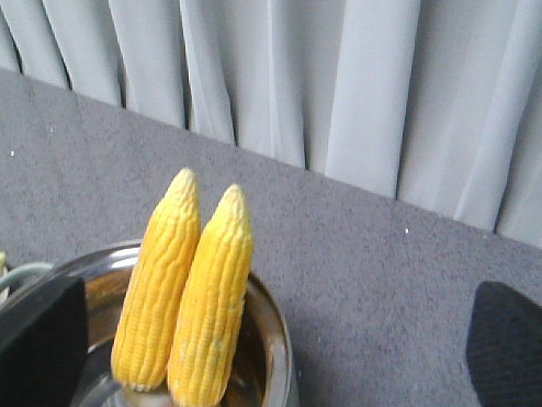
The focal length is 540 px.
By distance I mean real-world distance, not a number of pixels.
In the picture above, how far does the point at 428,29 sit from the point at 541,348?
1.698 ft

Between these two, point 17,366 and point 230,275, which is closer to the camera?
point 17,366

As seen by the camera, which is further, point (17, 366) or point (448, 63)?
point (448, 63)

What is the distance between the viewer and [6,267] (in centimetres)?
64.6

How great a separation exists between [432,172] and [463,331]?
20.1 centimetres

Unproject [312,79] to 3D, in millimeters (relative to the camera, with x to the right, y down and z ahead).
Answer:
(51, -155, 672)

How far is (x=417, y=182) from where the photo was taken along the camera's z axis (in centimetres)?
68.0

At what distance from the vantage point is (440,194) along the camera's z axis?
674 mm

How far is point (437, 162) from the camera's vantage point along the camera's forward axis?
65.4 cm

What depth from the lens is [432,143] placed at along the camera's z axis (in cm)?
64.2

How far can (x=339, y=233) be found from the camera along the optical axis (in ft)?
2.174

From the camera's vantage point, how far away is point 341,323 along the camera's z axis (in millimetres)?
566

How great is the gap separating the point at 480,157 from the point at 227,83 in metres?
0.349

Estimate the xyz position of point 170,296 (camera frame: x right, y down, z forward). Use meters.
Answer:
(-0.077, 0.072, 0.425)

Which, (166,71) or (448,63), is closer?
(448,63)

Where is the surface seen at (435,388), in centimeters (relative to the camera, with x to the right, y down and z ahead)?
(15.2, 17.2, 51.0)

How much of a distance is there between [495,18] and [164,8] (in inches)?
16.77

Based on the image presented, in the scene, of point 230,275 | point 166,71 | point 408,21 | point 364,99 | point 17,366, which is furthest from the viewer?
point 166,71

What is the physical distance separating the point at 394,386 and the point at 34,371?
18.41 inches

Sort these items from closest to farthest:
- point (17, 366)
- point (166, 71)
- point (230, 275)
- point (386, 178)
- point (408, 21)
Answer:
point (17, 366) < point (230, 275) < point (408, 21) < point (386, 178) < point (166, 71)

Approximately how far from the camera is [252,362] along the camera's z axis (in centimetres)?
44.7

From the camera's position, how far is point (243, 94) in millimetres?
757

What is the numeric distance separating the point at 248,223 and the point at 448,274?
0.311 m
